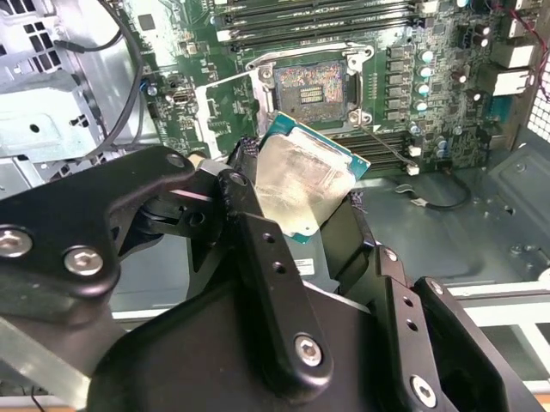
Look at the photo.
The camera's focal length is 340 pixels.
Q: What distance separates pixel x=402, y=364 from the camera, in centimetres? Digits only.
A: 7.0
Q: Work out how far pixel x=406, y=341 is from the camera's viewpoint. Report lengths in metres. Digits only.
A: 0.077
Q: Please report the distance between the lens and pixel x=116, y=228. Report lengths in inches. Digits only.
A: 3.2
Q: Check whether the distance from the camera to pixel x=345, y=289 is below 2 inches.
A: Nope
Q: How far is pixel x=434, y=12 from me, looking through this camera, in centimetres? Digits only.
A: 24.9
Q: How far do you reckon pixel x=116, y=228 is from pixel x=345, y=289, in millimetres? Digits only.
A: 78
